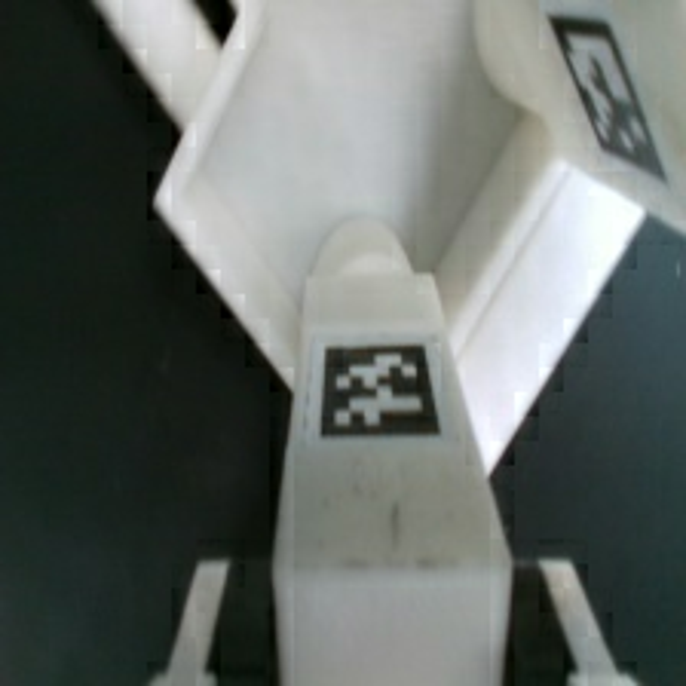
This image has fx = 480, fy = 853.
Question: Work out which of the spot at x=4, y=87 and the spot at x=659, y=93 is closer to the camera.
[1] the spot at x=4, y=87
[2] the spot at x=659, y=93
Answer: [2] the spot at x=659, y=93

Question: Need depth of the spot at x=353, y=90 from the camera.
[1] 218mm
[2] 136mm
Answer: [2] 136mm

Question: How much distance separates the camera from the spot at x=531, y=307?
[1] 447mm
[2] 238mm
[3] 127mm
Answer: [3] 127mm

Question: How far is the spot at x=105, y=313 from where the picture was taken?
[1] 387mm
[2] 639mm
[3] 142mm
[4] 235mm
Answer: [3] 142mm

Question: From the camera, how far is the spot at x=111, y=280?
[1] 140mm
[2] 96mm
[3] 205mm
[4] 66mm
Answer: [1] 140mm

